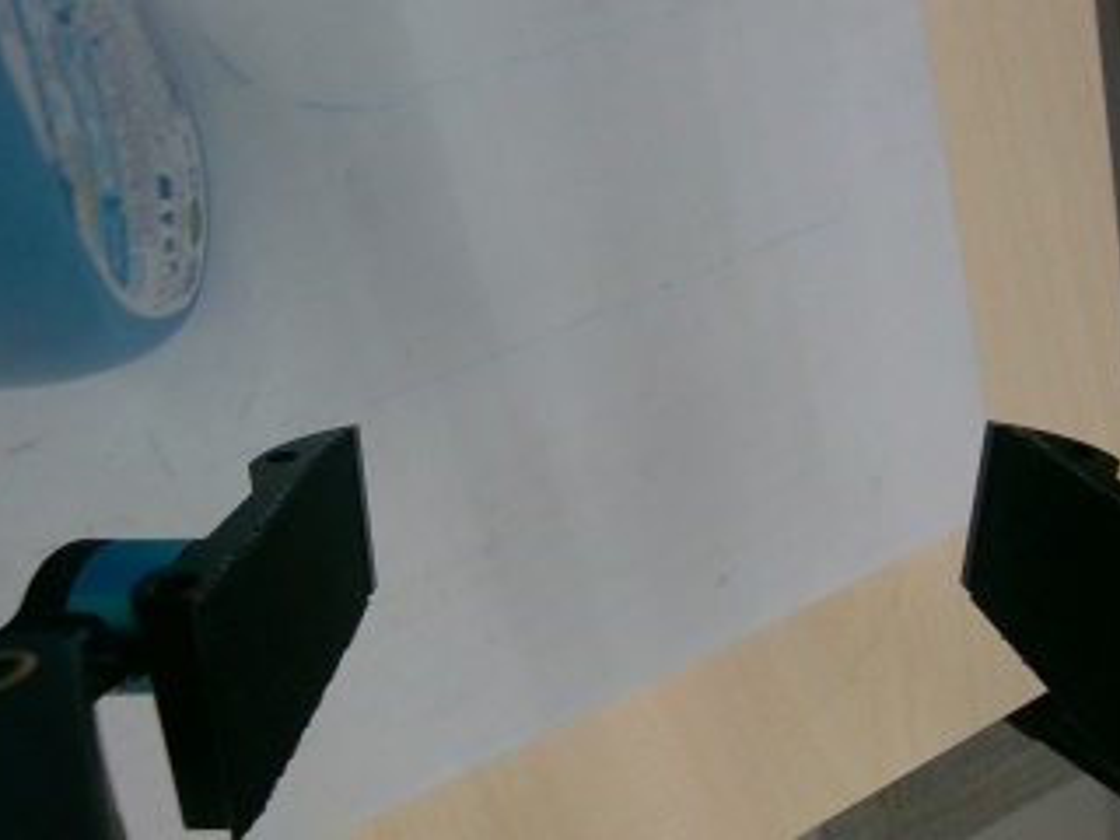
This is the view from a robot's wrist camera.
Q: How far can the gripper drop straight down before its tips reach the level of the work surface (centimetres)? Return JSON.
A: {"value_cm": 11.6}
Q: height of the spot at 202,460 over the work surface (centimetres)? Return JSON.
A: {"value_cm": 0.0}
